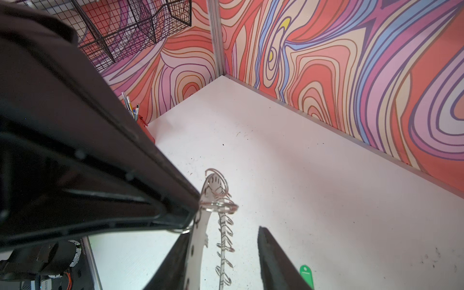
- Is the green-tagged key at pixel 305,270 less than 30 inches from the gripper's fingertips?
[a] No
[b] Yes
- b
